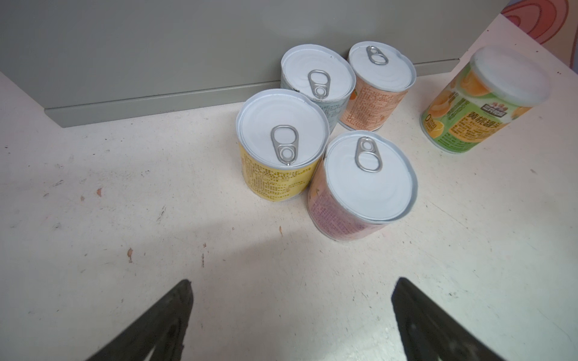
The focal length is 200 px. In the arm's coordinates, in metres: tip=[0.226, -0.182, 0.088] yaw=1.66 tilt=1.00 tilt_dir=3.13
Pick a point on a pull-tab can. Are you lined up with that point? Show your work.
Pull-tab can: pixel (362, 194)
Going straight down, the gripper lands at: (272, 298)
Error right in the image ≈ 0.057 m
Error up in the image ≈ 0.060 m
Image right, in the arm's axes = (cos(yaw), sin(yaw)) = (cos(1.66), sin(1.66)) = (-0.089, 0.996)
Image up, in the arm's axes = (-sin(yaw), cos(yaw)) = (-0.996, -0.089)
Move = error right · image right + error up · image up = 0.057 · (-0.089, 0.996) + 0.060 · (-0.996, -0.089) = (-0.065, 0.051) m
Goal = tip + move = (0.226, -0.182) + (-0.065, 0.051) = (0.161, -0.131) m
Distance to move = √((-0.065)² + 0.051²) = 0.083 m
Lined up (within 0.02 m)? 0.083 ≥ 0.02, so no
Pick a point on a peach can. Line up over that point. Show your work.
Peach can: pixel (384, 70)
Going straight down, the gripper lands at: (272, 298)
Error right in the image ≈ 0.104 m
Error up in the image ≈ 0.195 m
Image right, in the arm's axes = (cos(yaw), sin(yaw)) = (cos(1.66), sin(1.66)) = (-0.089, 0.996)
Image up, in the arm's axes = (-sin(yaw), cos(yaw)) = (-0.996, -0.089)
Move = error right · image right + error up · image up = 0.104 · (-0.089, 0.996) + 0.195 · (-0.996, -0.089) = (-0.203, 0.086) m
Goal = tip + move = (0.226, -0.182) + (-0.203, 0.086) = (0.023, -0.096) m
Distance to move = √((-0.203)² + 0.086²) = 0.220 m
Lined up already (within 0.02 m)? 0.220 ≥ 0.02, so no
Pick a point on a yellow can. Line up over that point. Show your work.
Yellow can: pixel (281, 124)
Going straight down, the gripper lands at: (272, 298)
Error right in the image ≈ -0.003 m
Error up in the image ≈ 0.114 m
Image right, in the arm's axes = (cos(yaw), sin(yaw)) = (cos(1.66), sin(1.66)) = (-0.089, 0.996)
Image up, in the arm's axes = (-sin(yaw), cos(yaw)) = (-0.996, -0.089)
Move = error right · image right + error up · image up = -0.003 · (-0.089, 0.996) + 0.114 · (-0.996, -0.089) = (-0.113, -0.013) m
Goal = tip + move = (0.226, -0.182) + (-0.113, -0.013) = (0.113, -0.195) m
Distance to move = √((-0.113)² + (-0.013)²) = 0.114 m
Lined up already (within 0.02 m)? 0.114 ≥ 0.02, so no
